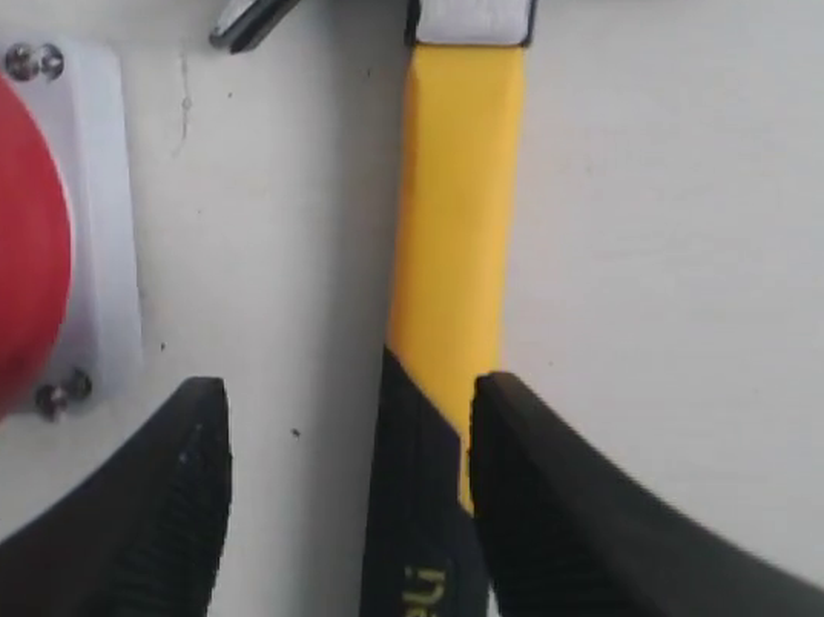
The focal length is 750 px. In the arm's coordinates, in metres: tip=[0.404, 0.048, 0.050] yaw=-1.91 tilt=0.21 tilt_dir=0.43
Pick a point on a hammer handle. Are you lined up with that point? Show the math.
Hammer handle: pixel (422, 565)
Spot straight below the gripper: (380, 320)
Gap right in the picture: about 0.012 m
Gap up in the picture: about -0.052 m
Picture right, in the arm's axes = (cos(yaw), sin(yaw)) = (cos(-1.91), sin(-1.91)) = (-0.333, -0.943)
Picture up, in the arm's axes = (-sin(yaw), cos(yaw)) = (0.943, -0.333)
Move = gap right * picture right + gap up * picture up = 0.012 * (-0.333, -0.943) + (-0.052) * (0.943, -0.333) = (-0.053, 0.006) m
Target = tip + move = (0.404, 0.048) + (-0.053, 0.006) = (0.351, 0.054) m
Distance to move = sqrt((-0.053)^2 + 0.006^2) = 0.053 m
Lined up (within 0.02 m)? 0.053 >= 0.02, so no
